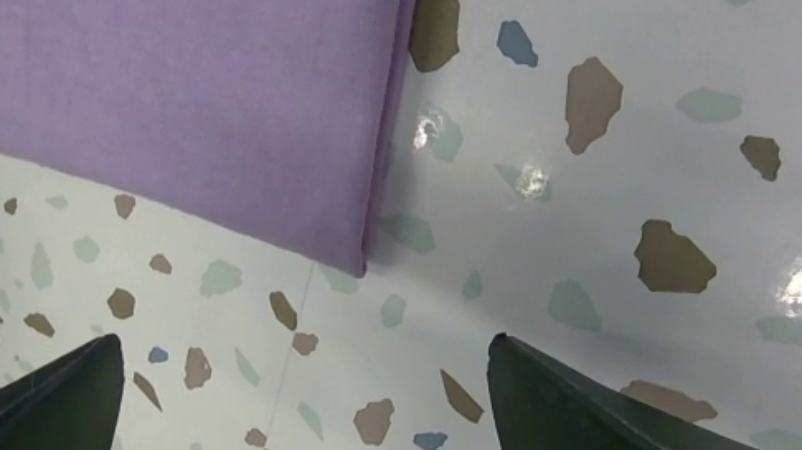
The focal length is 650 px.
Robot, how far forward along the gripper's pointing direction is the lavender cloth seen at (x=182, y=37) from your fingertips in centimeters? Number only.

9.2

In which direction and by how much should the end effector translate sideways to align with the lavender cloth in centimeters? Number only. Use signs: + is right.

-3.6

